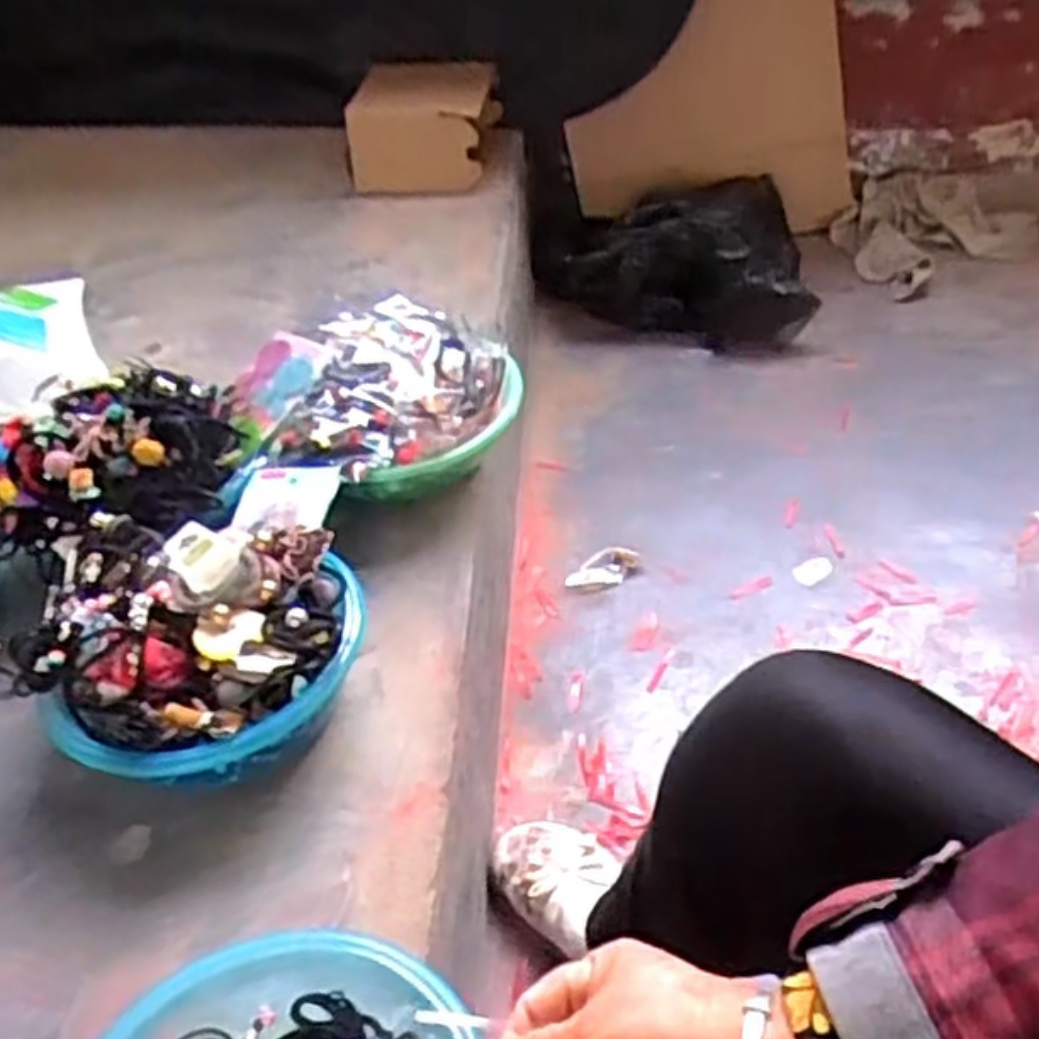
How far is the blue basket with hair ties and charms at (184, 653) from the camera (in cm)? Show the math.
Endpoints: (60, 609), (366, 609)
Physical size ≈ 22.8 cm
Size in the image = 366 - 60 = 306 px
Focal length ≈ 1060 px
Depth = focal length × physical size / size in the image = 1060 × 22.8 / 306 = 79.0 cm
